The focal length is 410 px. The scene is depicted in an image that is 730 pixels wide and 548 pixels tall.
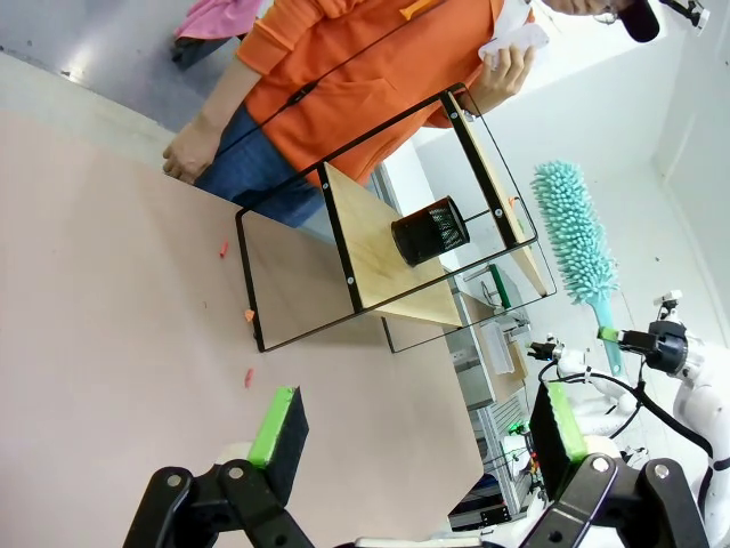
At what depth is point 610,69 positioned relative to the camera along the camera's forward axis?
200.0 cm

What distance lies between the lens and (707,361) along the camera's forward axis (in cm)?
57.5

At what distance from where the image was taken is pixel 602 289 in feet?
2.13

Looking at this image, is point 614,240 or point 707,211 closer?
point 707,211

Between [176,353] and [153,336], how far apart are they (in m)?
0.03

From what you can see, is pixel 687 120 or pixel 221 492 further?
pixel 687 120

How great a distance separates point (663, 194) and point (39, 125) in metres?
4.03

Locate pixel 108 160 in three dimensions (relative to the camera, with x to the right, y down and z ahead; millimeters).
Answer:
(-293, -137, 396)

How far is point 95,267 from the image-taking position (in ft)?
1.13

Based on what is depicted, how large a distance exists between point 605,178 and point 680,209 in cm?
76.8

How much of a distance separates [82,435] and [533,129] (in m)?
2.86

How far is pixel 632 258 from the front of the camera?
308.1 cm

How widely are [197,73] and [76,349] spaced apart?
2348mm

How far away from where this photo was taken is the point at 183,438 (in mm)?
362

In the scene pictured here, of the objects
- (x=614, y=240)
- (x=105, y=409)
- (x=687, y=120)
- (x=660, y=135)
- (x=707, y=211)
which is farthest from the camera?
(x=614, y=240)

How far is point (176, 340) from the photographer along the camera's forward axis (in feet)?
1.33

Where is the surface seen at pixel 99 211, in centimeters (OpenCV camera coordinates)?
(-27.9, -7.2, 36.8)

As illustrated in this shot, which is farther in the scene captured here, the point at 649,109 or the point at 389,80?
the point at 649,109

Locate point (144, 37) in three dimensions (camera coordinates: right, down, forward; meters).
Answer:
(-1.192, -1.311, 1.732)

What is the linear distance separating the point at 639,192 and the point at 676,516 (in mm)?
3933

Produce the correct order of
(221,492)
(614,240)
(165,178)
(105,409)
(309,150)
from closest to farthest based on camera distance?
1. (221,492)
2. (105,409)
3. (165,178)
4. (309,150)
5. (614,240)

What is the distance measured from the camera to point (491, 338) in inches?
86.03

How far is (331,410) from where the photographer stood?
599mm
